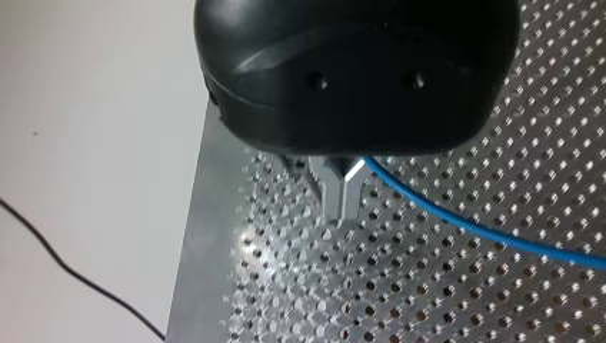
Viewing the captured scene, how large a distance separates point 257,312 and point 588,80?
1.152 ft

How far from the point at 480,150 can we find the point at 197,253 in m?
0.269

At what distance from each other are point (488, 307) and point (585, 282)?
0.074m

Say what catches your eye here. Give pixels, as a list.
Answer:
- thin black wire (73, 273)

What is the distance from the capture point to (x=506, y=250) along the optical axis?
34.9 cm

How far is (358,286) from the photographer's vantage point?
14.29 inches

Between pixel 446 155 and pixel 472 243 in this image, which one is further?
pixel 446 155

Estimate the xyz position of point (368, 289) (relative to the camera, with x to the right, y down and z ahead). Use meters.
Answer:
(0.051, 0.090, 0.361)

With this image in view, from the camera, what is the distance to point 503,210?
359mm

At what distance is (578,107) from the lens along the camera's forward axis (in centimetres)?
37.5

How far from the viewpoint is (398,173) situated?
39.0 cm

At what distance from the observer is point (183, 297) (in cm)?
38.8

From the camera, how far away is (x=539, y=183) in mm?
361

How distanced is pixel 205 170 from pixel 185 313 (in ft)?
0.441

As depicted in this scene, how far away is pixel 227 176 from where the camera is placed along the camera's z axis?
0.421 metres

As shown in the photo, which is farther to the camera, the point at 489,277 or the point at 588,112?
the point at 588,112

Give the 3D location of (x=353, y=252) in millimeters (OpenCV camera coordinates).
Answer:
(40, 61, 372)
